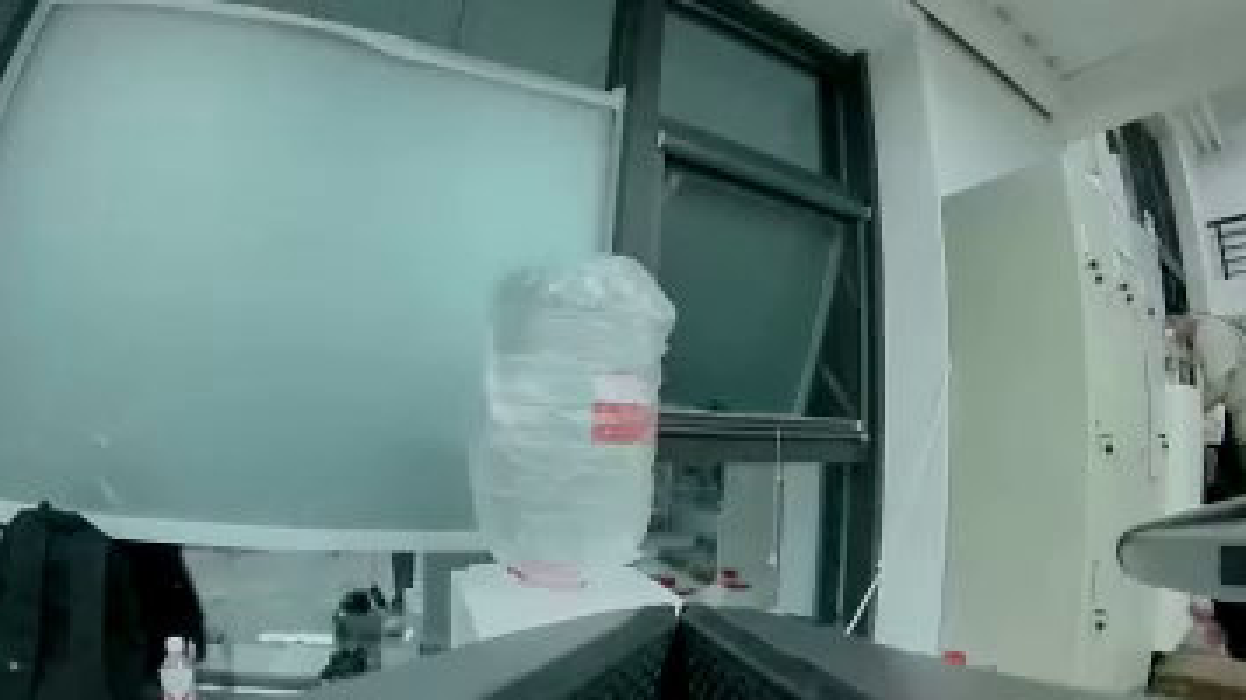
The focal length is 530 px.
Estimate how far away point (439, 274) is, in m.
1.17
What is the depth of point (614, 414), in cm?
69.4
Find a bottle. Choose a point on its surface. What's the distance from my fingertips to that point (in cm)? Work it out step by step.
Where the fingertips would meet: pixel (699, 579), depth: about 11.0 cm
Bottle: pixel (575, 425), depth: about 66.4 cm
Forward = object depth - fingertip depth = 66.4 - 11.0 = 55.4 cm
Right of the fingertips: about -12.0 cm
Down from the fingertips: about 6.0 cm
Distance = sqrt(forward^2 + right^2 + down^2) = sqrt(55.4^2 + (-12.0)^2 + 6.0^2) = 57.0 cm
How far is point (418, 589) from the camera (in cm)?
113.3
